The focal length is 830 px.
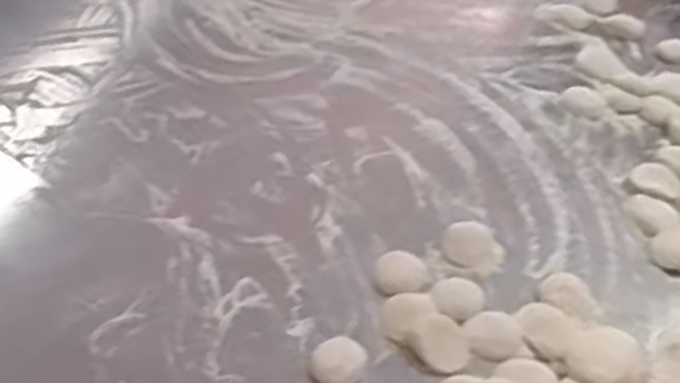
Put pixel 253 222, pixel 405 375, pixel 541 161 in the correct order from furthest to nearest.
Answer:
pixel 541 161
pixel 253 222
pixel 405 375

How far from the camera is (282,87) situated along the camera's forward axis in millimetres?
743

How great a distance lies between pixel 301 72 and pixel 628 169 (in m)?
0.30

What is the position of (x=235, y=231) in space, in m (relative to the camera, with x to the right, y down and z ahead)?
(-0.078, 0.030, 0.620)

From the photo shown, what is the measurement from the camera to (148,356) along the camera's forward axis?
53.9 cm

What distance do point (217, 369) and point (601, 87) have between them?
441mm

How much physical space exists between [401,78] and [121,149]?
26.0 cm

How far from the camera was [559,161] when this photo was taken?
0.70m

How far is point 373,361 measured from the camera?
546 millimetres

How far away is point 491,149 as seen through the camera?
70.2cm

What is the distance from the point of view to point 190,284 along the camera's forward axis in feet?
1.91

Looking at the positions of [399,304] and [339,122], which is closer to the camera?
[399,304]

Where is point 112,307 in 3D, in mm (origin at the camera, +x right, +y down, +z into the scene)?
(-157, 80, 569)

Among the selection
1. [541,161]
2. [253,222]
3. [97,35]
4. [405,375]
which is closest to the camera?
[405,375]

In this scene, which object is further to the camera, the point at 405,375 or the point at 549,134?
the point at 549,134

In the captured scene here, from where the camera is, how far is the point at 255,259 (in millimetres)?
599

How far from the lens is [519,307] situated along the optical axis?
1.902ft

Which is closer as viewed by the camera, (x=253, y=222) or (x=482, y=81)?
(x=253, y=222)

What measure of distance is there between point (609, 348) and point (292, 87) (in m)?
0.35

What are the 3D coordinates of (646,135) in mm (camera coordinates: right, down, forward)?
(267, -48, 721)

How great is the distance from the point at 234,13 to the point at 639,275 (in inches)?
17.56

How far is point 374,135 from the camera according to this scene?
2.309 ft

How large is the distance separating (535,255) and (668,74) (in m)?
0.28
